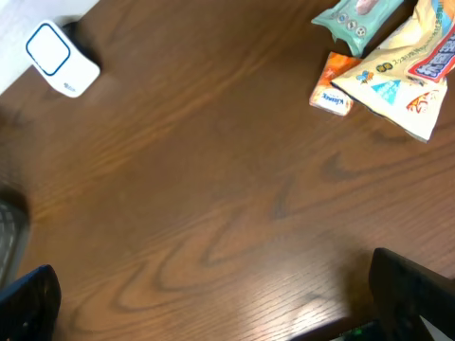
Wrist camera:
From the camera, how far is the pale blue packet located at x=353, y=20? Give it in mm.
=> Around 405 mm.
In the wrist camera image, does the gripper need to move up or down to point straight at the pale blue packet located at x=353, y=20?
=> Up, in its own frame.
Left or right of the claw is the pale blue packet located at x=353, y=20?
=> Right, judging by the image.
